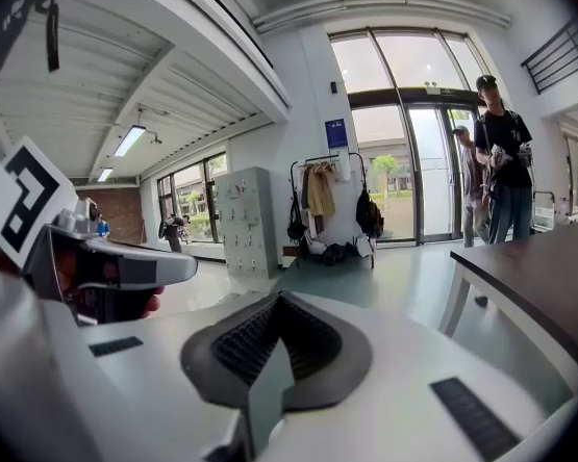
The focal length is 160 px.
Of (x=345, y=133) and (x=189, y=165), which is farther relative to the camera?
(x=189, y=165)

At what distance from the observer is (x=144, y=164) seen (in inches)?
128.75

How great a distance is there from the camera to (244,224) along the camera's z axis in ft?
8.063

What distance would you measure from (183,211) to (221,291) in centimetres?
303.4

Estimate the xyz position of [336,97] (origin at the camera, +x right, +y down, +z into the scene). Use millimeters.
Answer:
(794, -2083, 1917)

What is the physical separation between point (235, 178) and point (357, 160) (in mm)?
1898

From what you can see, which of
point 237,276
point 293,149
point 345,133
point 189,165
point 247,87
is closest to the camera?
point 247,87

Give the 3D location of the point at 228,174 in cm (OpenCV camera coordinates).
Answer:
(-99.4, -92.6, 235.5)

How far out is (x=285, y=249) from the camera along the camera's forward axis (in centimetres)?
275.9

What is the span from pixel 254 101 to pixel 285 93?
0.659m

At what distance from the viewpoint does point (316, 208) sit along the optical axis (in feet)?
6.582

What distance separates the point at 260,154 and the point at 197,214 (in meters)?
2.491

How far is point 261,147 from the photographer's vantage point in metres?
2.517

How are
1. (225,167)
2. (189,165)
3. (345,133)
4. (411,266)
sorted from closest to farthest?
1. (411,266)
2. (345,133)
3. (225,167)
4. (189,165)

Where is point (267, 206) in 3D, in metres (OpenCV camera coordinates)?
(-0.358, -0.400, 2.522)

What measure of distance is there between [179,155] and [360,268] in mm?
4501

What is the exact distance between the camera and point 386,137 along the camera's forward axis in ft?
6.819

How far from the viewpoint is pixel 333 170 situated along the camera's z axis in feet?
7.129

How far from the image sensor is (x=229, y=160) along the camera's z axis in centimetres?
279.1

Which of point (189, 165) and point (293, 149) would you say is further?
point (189, 165)

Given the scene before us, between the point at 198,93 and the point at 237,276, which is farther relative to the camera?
the point at 237,276

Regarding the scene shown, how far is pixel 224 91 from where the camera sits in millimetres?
1520

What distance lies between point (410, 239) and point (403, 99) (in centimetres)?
238.0
